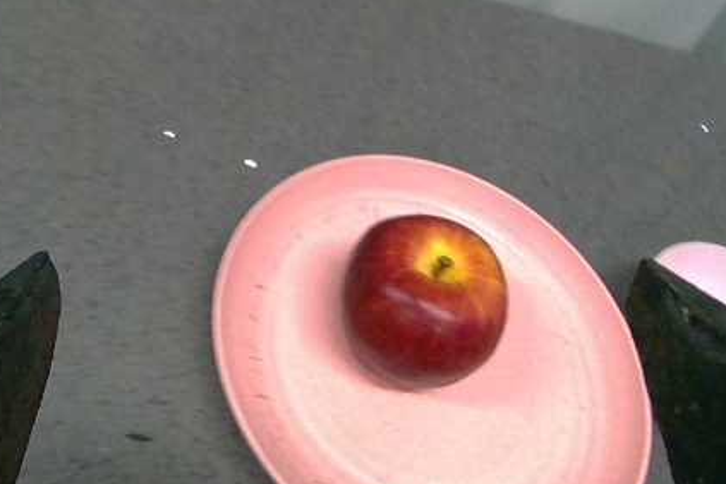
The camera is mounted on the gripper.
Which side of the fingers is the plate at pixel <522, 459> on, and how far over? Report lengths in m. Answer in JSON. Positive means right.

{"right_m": 0.111}

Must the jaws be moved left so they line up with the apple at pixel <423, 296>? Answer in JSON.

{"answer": false}

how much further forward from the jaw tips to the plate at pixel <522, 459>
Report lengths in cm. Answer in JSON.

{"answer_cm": 13.5}

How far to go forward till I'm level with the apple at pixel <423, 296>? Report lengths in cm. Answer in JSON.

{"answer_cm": 14.9}

